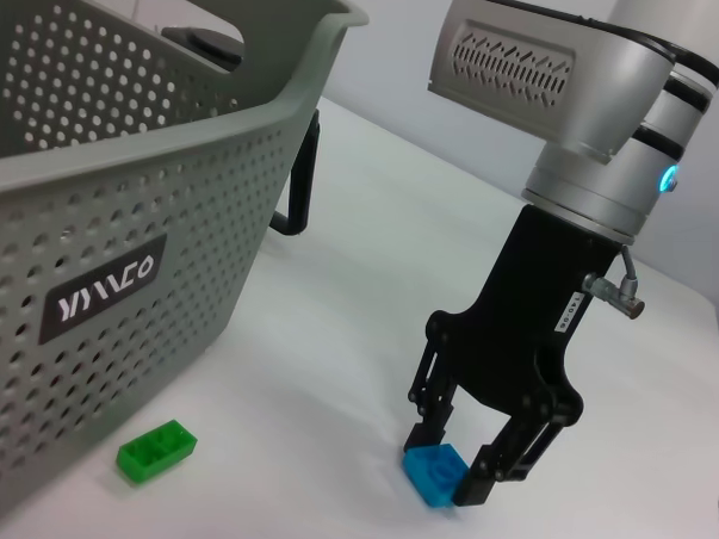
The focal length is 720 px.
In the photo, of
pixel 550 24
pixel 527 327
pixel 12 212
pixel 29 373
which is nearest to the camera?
pixel 12 212

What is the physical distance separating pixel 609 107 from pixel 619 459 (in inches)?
11.61

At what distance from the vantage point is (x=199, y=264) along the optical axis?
30.8 cm

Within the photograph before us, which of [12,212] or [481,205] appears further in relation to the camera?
[481,205]

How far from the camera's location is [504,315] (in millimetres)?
328

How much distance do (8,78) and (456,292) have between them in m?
0.36

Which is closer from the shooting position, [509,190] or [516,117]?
[516,117]

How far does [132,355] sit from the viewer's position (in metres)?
0.29

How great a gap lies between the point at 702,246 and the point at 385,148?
386 mm

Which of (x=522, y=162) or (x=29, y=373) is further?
(x=522, y=162)

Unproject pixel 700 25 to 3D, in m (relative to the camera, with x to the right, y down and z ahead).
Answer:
(0.128, -0.092, 0.276)

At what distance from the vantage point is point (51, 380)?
0.24 meters

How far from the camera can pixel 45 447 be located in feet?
0.86

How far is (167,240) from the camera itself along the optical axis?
0.872 ft

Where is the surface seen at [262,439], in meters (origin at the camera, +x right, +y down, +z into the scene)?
(-0.048, 0.085, 0.362)

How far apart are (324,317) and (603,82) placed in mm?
268

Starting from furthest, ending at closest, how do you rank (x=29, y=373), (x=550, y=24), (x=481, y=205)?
(x=481, y=205) > (x=550, y=24) > (x=29, y=373)

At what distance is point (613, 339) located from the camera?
2.118 feet

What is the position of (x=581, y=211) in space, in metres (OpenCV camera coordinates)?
(0.091, -0.024, 0.301)

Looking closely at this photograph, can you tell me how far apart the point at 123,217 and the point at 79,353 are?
53 mm

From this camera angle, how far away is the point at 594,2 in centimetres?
81.8

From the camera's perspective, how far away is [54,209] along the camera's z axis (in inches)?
7.73

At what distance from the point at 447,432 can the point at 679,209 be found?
55.3 cm
